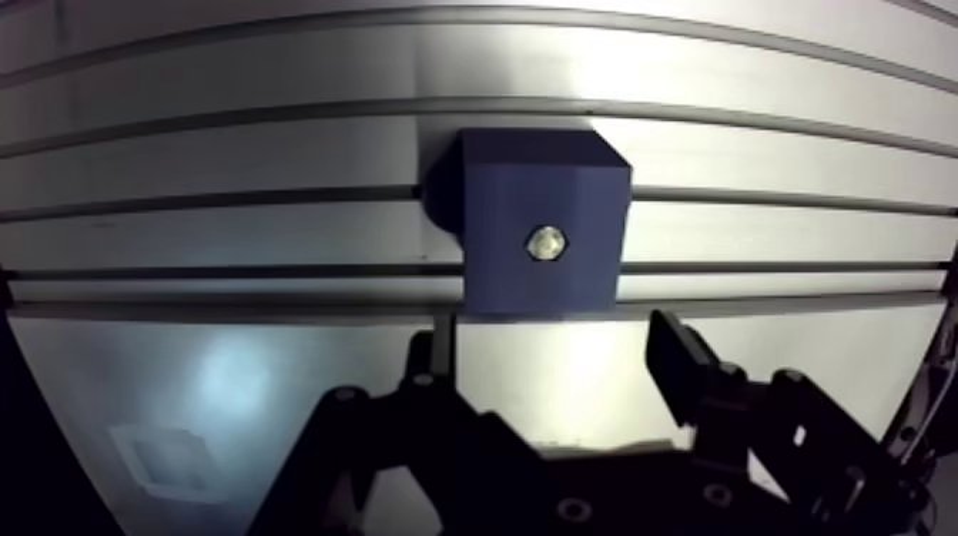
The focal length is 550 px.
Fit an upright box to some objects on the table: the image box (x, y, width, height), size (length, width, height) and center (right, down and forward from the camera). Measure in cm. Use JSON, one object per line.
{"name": "blue plastic block", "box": [423, 128, 207, 190], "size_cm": [8.9, 7.8, 6.9], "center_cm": [2.0, -2.9, 27.6]}

